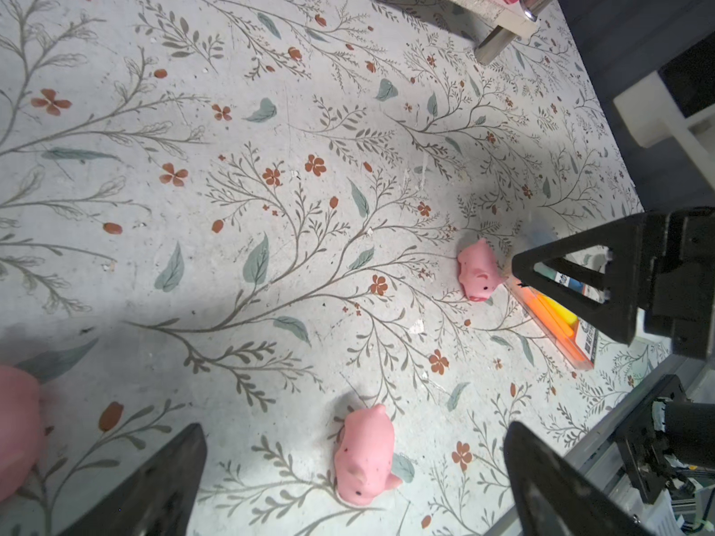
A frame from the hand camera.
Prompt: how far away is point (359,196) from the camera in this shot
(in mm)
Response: Estimated at 238 mm.

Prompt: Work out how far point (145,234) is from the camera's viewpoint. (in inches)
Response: The camera is 6.3 in from point (145,234).

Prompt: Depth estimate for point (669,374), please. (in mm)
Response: Its depth is about 431 mm.

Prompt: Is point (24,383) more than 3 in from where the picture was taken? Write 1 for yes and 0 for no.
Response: 1

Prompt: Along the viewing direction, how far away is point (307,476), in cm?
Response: 16.9 cm or so.

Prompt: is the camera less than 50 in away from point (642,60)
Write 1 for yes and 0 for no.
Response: 1

